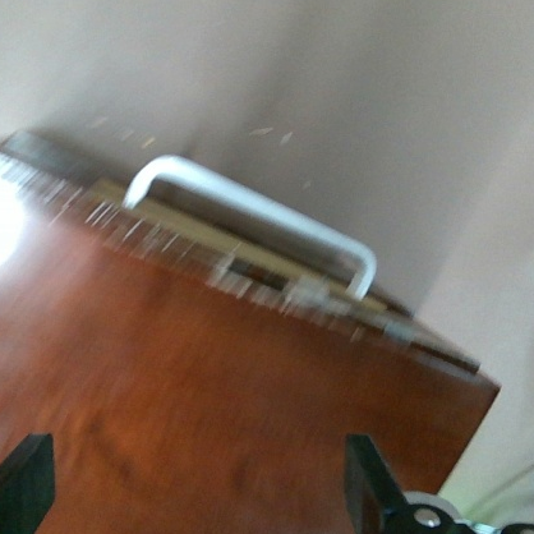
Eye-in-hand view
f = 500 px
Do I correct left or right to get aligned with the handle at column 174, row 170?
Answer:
left
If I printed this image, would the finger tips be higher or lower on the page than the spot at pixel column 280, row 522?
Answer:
higher
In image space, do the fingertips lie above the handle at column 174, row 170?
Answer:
no
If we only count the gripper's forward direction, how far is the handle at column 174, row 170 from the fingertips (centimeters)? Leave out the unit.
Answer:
13.4
